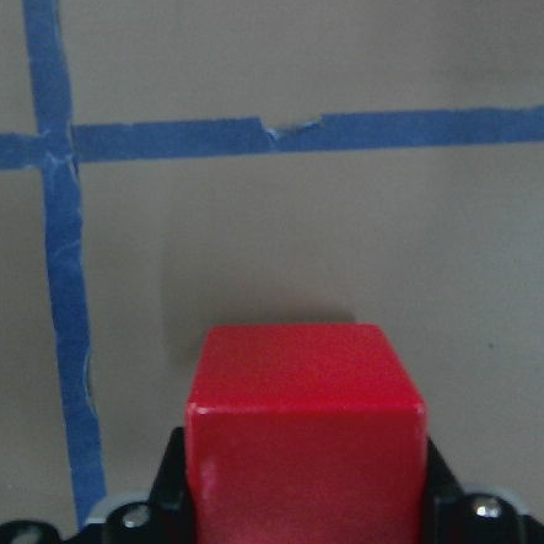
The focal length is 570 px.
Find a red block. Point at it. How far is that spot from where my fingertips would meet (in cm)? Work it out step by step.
Where the fingertips would meet: pixel (294, 455), depth ≈ 16.0 cm
Red block: pixel (308, 415), depth ≈ 11.5 cm
Forward = object depth − fingertip depth = 11.5 − 16.0 = -4.5 cm
Right of the fingertips ≈ -0.1 cm
Down from the fingertips ≈ -2.4 cm
Distance = √(forward² + right² + down²) = √((-4.5)² + (-0.1)² + (-2.4)²) = 5.1 cm
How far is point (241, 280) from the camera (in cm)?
16.1
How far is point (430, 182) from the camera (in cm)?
15.8
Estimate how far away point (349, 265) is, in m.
0.16
